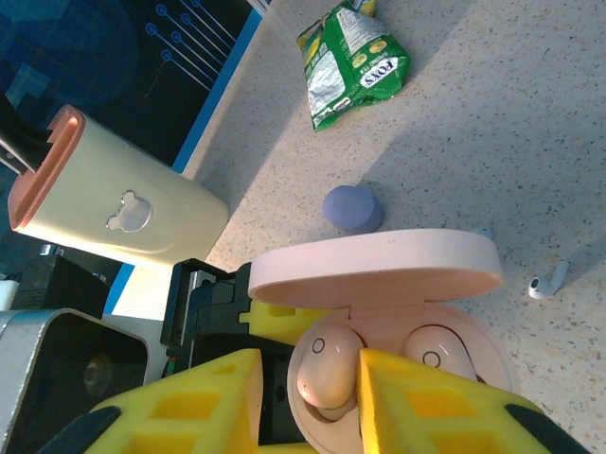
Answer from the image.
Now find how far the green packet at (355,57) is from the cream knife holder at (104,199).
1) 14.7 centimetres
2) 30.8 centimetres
2
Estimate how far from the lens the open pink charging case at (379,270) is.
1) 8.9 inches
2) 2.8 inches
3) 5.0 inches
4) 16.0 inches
2
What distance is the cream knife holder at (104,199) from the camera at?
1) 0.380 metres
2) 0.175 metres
1
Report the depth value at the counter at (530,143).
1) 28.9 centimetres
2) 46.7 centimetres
1
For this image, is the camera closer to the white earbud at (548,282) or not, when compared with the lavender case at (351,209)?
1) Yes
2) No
1
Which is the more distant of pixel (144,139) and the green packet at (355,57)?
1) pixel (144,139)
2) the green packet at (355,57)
1
